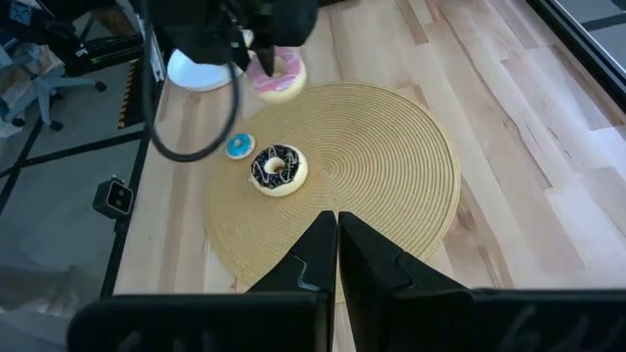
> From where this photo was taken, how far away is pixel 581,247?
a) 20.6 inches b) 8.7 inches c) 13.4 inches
c)
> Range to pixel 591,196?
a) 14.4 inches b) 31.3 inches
a)
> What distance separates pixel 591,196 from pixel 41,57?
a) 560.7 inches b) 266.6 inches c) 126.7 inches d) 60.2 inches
c)
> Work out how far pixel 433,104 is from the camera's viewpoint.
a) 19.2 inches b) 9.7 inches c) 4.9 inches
a)
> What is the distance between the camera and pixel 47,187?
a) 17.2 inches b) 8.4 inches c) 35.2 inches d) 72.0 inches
d)
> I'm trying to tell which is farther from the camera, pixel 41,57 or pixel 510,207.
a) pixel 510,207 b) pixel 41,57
b)
